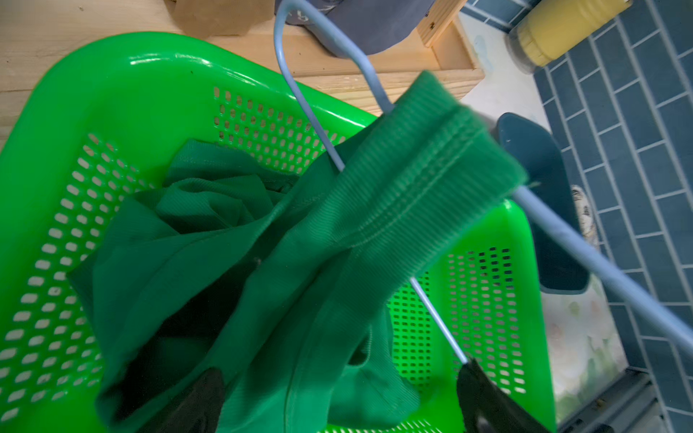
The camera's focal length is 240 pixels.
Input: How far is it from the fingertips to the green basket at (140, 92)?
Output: about 18.2 centimetres
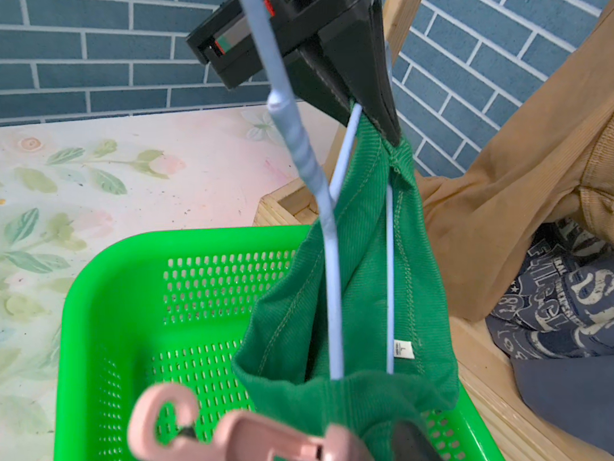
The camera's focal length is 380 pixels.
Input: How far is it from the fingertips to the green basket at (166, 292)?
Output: about 24.7 centimetres
